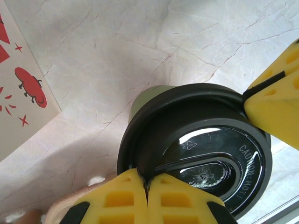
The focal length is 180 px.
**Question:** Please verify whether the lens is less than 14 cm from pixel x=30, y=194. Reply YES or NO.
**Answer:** NO

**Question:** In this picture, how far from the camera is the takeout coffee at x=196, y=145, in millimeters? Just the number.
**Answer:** 87

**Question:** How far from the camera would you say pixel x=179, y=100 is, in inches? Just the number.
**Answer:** 3.3

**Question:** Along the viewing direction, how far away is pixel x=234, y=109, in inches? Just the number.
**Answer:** 3.7

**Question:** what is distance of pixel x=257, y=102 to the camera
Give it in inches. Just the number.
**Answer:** 3.3

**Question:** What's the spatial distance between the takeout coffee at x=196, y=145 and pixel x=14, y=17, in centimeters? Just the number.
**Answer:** 19.1

